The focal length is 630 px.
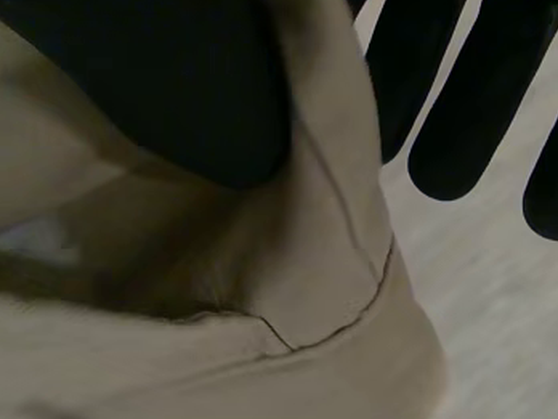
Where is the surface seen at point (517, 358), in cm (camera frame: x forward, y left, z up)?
(57.5, -22.6, -14.2)

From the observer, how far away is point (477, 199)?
61.5 cm

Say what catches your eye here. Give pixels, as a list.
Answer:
- beige garment (98, 304)

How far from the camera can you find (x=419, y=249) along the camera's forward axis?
2.094 feet

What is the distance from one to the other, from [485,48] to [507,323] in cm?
50.9

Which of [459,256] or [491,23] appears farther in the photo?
[459,256]

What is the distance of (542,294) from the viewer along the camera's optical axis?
1.874 ft

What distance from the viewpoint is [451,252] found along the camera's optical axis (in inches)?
24.41

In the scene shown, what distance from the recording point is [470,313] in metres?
0.60

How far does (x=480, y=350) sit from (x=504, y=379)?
35 mm

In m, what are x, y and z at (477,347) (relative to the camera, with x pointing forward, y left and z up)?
(0.595, -0.193, -0.135)

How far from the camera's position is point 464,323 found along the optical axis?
60.5 centimetres

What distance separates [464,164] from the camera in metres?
0.13

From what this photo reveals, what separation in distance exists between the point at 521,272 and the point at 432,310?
0.319ft

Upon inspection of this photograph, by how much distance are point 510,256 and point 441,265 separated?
2.74 inches

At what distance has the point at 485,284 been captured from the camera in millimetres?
599
